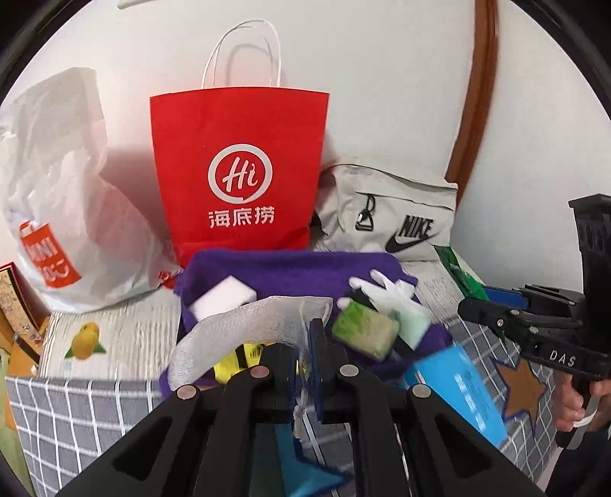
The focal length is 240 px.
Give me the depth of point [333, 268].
15.1 inches
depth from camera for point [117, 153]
10.8 inches
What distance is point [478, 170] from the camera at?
19.7 inches
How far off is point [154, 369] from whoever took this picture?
8.9 inches
